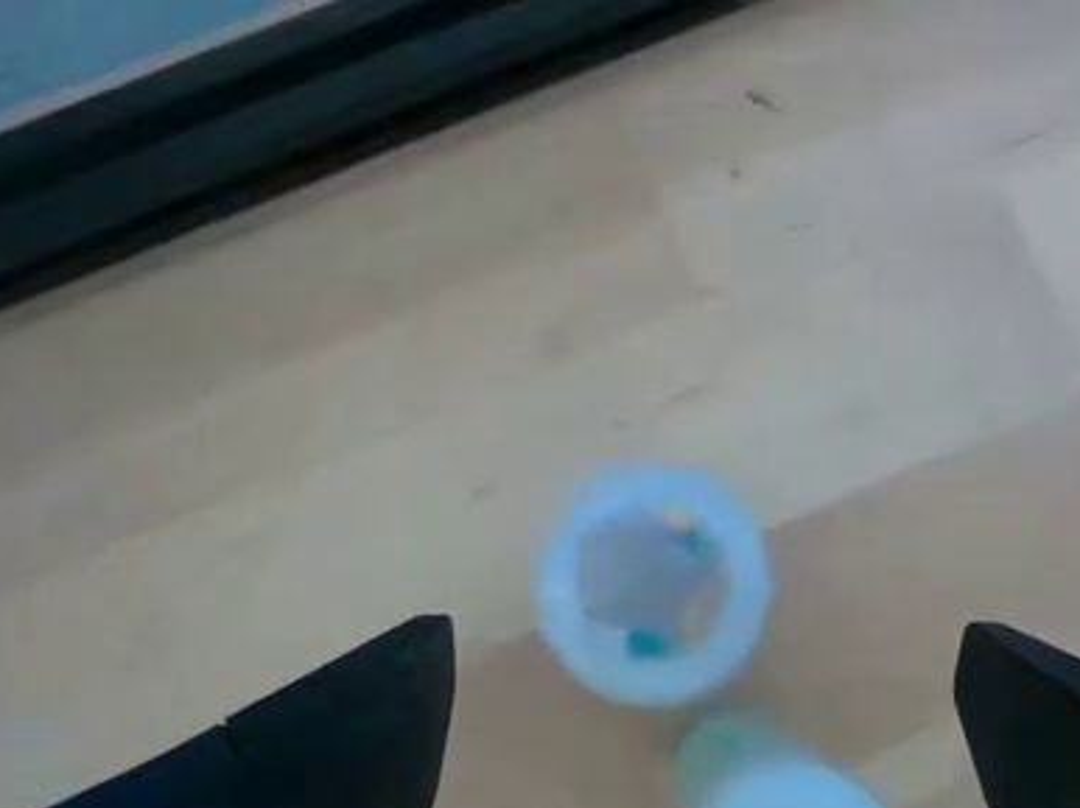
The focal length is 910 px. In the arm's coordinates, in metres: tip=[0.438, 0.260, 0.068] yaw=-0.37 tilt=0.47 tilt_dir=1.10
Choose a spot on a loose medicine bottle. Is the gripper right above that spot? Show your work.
Loose medicine bottle: at (653, 577)
Going straight down, the gripper lands at: (703, 665)
Gap right in the picture ≈ -0.007 m
Gap up in the picture ≈ 0.011 m
Picture right, in the arm's axes = (cos(yaw), sin(yaw)) = (cos(-0.37), sin(-0.37)) = (0.932, -0.362)
Picture up, in the arm's axes = (-sin(yaw), cos(yaw)) = (0.362, 0.932)
Move = gap right * picture right + gap up * picture up = -0.007 * (0.932, -0.362) + 0.011 * (0.362, 0.932) = (-0.003, 0.013) m
New position = tip + move = (0.438, 0.260) + (-0.003, 0.013) = (0.435, 0.273) m
Length of the move = sqrt((-0.003)^2 + 0.013^2) = 0.013 m
Lined up (within 0.02 m)? 0.013 < 0.02, so yes
